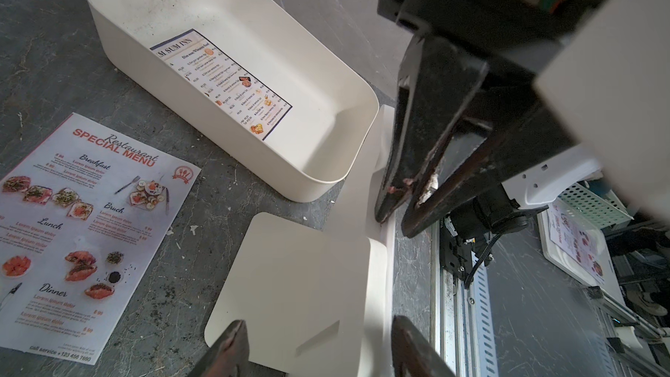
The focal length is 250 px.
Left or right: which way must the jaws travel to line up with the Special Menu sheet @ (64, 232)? Left.
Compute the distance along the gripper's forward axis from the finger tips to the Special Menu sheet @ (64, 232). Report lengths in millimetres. 128 millimetres.
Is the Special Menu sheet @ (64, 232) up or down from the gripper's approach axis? Down.
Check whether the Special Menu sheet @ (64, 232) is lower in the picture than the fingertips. No.
